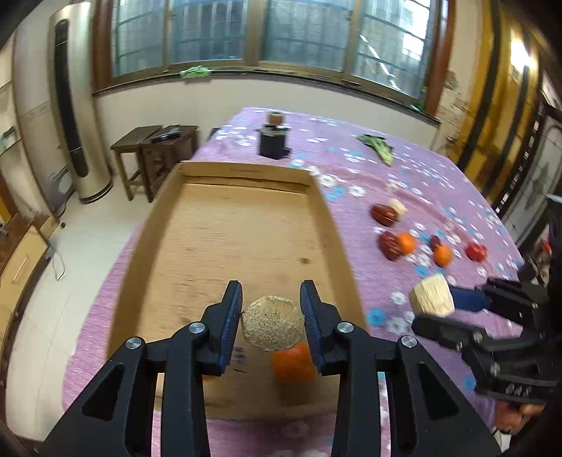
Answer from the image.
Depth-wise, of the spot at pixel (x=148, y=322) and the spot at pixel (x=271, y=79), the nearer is the spot at pixel (x=148, y=322).
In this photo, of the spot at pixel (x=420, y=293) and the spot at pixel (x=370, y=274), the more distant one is the spot at pixel (x=370, y=274).
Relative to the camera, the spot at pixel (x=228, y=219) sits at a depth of 27.0 centimetres.
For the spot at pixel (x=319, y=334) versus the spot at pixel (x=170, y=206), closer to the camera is the spot at pixel (x=319, y=334).
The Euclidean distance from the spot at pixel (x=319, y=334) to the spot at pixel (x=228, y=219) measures 21.4 centimetres.
